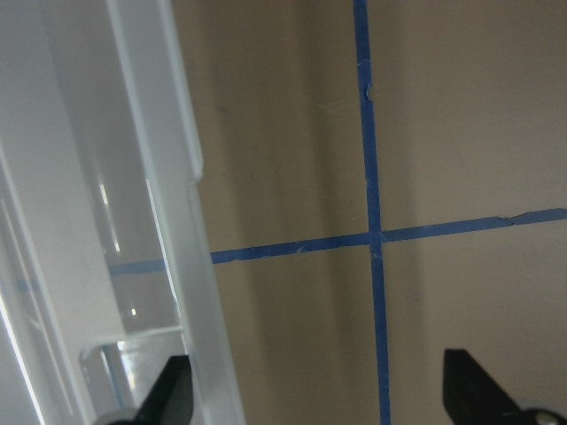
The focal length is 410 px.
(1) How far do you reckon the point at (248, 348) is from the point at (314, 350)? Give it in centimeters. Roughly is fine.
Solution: 6 cm
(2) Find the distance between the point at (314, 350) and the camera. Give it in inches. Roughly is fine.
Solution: 14 in
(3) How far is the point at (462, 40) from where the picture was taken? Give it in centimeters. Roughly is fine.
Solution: 30 cm
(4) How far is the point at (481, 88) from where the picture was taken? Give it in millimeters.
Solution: 310 mm
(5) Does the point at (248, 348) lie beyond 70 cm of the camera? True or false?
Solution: false
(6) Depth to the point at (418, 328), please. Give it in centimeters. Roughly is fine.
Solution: 36 cm
